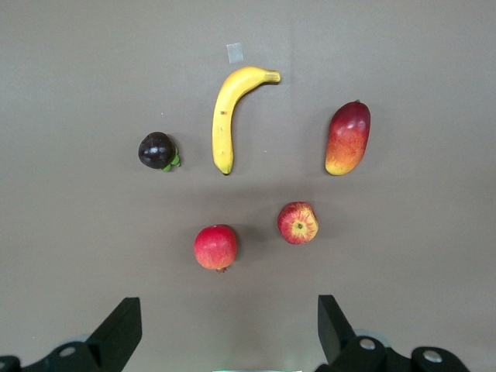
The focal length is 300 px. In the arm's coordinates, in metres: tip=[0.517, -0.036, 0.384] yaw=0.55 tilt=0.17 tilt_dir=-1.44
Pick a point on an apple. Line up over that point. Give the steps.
Apple: at (297, 220)
Going straight down, the gripper lands at: (259, 171)
Gap right in the picture ~ 0.064 m
Gap up in the picture ~ -0.070 m
Picture right, in the arm's axes = (cos(yaw), sin(yaw)) = (cos(0.55), sin(0.55)) = (0.853, 0.523)
Picture up, in the arm's axes = (-sin(yaw), cos(yaw)) = (-0.523, 0.853)
Move = gap right * picture right + gap up * picture up = 0.064 * (0.853, 0.523) + (-0.070) * (-0.523, 0.853) = (0.091, -0.026) m
New position = tip + move = (0.517, -0.036) + (0.091, -0.026) = (0.608, -0.062) m
Distance to move = sqrt(0.091**2 + (-0.026)**2) = 0.095 m
Lined up to begin with (within 0.02 m)? 0.095 >= 0.02, so no
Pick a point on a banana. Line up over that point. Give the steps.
Banana: at (245, 79)
Going straight down, the gripper lands at: (259, 171)
Gap right in the picture ~ -0.020 m
Gap up in the picture ~ 0.155 m
Picture right, in the arm's axes = (cos(yaw), sin(yaw)) = (cos(0.55), sin(0.55)) = (0.853, 0.523)
Picture up, in the arm's axes = (-sin(yaw), cos(yaw)) = (-0.523, 0.853)
Move = gap right * picture right + gap up * picture up = -0.020 * (0.853, 0.523) + 0.155 * (-0.523, 0.853) = (-0.098, 0.122) m
New position = tip + move = (0.517, -0.036) + (-0.098, 0.122) = (0.419, 0.086) m
Distance to move = sqrt((-0.098)**2 + 0.122**2) = 0.156 m
Lined up to begin with (within 0.02 m)? 0.156 >= 0.02, so no
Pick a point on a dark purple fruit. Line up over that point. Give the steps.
Dark purple fruit: at (157, 151)
Going straight down, the gripper lands at: (259, 171)
Gap right in the picture ~ -0.164 m
Gap up in the picture ~ 0.045 m
Picture right, in the arm's axes = (cos(yaw), sin(yaw)) = (cos(0.55), sin(0.55)) = (0.853, 0.523)
Picture up, in the arm's axes = (-sin(yaw), cos(yaw)) = (-0.523, 0.853)
Move = gap right * picture right + gap up * picture up = -0.164 * (0.853, 0.523) + 0.045 * (-0.523, 0.853) = (-0.163, -0.047) m
New position = tip + move = (0.517, -0.036) + (-0.163, -0.047) = (0.354, -0.083) m
Distance to move = sqrt((-0.163)**2 + (-0.047)**2) = 0.170 m
Lined up to begin with (within 0.02 m)? 0.170 >= 0.02, so no
